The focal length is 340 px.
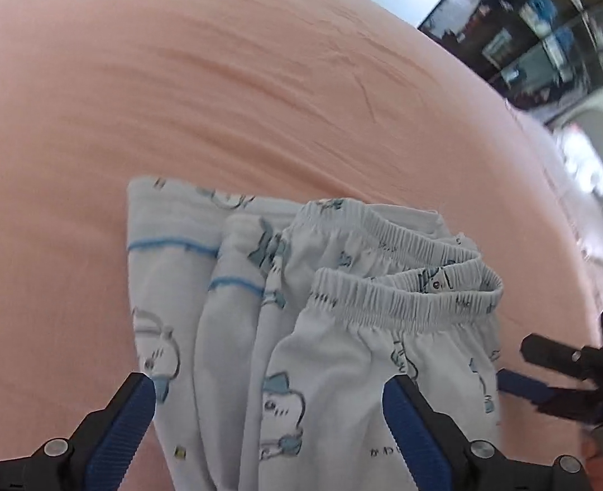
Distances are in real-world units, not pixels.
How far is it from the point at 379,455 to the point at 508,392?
158mm

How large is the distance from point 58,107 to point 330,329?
214 mm

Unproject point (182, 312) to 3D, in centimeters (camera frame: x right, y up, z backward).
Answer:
(-4.9, -2.7, -13.6)

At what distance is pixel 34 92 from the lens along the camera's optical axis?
0.166 metres

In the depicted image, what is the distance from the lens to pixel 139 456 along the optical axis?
107mm

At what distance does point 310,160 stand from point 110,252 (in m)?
0.159

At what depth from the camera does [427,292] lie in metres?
0.180

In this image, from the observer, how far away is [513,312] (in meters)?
0.307

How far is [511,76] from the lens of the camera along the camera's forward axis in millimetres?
1601

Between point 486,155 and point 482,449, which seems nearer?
point 482,449

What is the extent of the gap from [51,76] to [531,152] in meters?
1.109

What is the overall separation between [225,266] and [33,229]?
9.9 centimetres

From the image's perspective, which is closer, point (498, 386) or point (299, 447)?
point (299, 447)

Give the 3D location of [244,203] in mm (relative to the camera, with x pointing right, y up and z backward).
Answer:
(-31, 23, -187)

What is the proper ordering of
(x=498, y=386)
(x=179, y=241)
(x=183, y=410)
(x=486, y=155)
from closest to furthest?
1. (x=183, y=410)
2. (x=179, y=241)
3. (x=498, y=386)
4. (x=486, y=155)

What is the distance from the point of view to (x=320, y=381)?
0.436 ft

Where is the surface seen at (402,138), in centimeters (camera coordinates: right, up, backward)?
(11.2, 11.8, -35.6)

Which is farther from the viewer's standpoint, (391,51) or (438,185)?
(391,51)

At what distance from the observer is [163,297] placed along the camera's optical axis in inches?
5.31

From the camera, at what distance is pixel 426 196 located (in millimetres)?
314

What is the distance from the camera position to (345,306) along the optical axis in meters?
0.154

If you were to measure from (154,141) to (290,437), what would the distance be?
17.9cm

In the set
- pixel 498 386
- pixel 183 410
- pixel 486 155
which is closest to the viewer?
pixel 183 410
